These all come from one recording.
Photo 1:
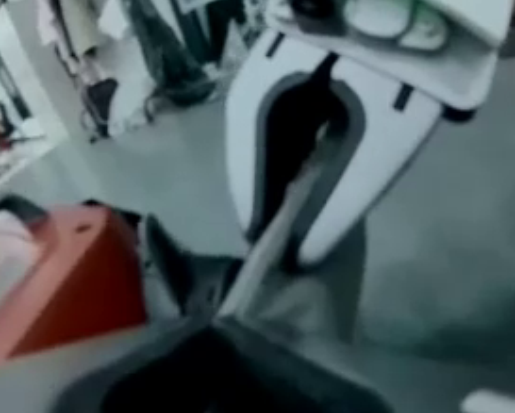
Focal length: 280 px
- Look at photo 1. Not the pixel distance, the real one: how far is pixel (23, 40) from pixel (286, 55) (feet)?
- Just about 10.4 ft.
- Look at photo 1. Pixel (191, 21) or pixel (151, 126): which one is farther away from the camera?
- Pixel (191, 21) is more distant.
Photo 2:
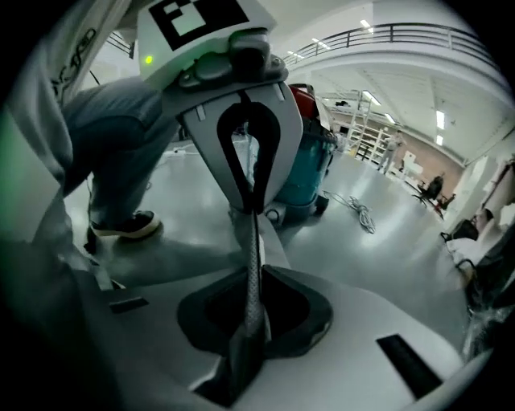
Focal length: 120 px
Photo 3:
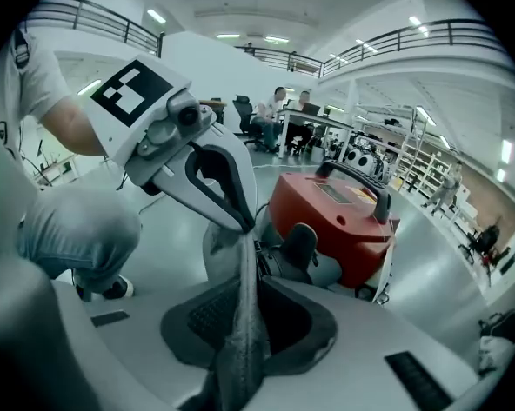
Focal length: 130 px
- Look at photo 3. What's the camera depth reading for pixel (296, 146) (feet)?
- About 8.0 ft from the camera.
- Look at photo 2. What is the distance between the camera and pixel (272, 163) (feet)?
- Around 0.3 ft.
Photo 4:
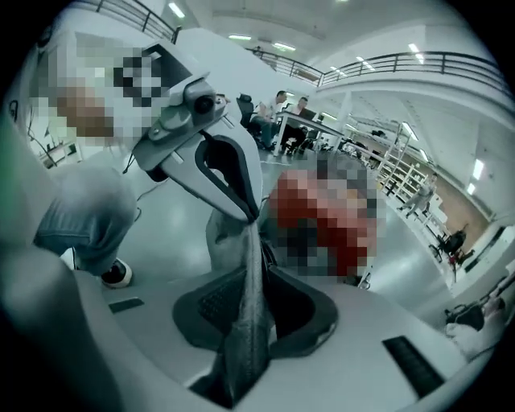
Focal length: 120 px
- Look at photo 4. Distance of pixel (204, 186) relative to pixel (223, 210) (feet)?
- About 0.1 ft, straight-line.
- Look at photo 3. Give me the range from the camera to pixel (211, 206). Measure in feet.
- Estimated at 0.4 ft.
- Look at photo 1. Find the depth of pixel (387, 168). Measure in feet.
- Roughly 0.4 ft from the viewpoint.
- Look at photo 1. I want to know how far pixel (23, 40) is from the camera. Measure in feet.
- The camera is 6.1 ft from pixel (23, 40).
